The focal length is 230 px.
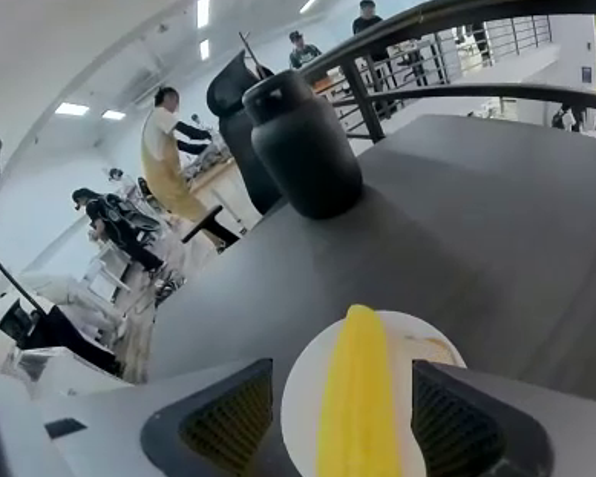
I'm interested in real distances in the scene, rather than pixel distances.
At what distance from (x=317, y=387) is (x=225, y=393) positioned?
14.0 cm

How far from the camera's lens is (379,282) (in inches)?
8.81

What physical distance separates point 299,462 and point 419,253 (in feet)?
0.721

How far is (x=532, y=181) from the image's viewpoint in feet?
0.614

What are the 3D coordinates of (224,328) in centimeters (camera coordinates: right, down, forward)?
(-10.7, 12.6, 31.5)

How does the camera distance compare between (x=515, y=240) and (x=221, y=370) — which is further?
(x=515, y=240)

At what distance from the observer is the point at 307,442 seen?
5.55 inches

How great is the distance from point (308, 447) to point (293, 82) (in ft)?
1.274

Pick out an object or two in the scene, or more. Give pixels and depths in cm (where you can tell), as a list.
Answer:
- dark bottle [299, 146]: 30.3 cm
- yellow corn cob [357, 421]
- small white plate [440, 355]

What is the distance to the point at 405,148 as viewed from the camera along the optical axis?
0.392m

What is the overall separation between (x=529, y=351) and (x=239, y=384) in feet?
0.602

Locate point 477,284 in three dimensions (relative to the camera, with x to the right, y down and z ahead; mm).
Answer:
(152, 38, 159)

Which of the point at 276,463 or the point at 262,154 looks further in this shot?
the point at 262,154

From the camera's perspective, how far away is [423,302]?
179mm

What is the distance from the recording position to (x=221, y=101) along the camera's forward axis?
2.923ft

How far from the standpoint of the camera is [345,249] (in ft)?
0.947

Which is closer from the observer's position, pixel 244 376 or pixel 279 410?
pixel 244 376

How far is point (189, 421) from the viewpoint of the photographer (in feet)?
0.155
